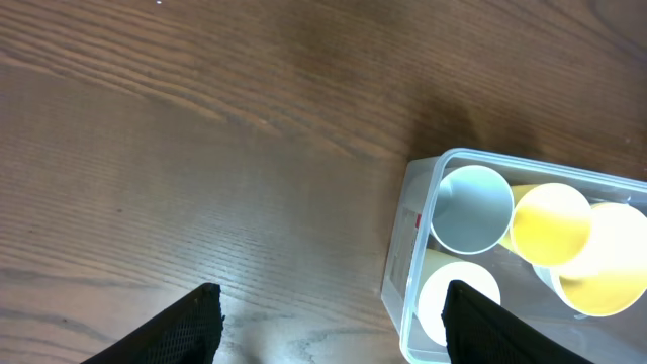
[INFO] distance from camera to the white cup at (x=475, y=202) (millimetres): 322
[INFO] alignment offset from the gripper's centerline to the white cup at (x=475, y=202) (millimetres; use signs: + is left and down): (-147, 87)
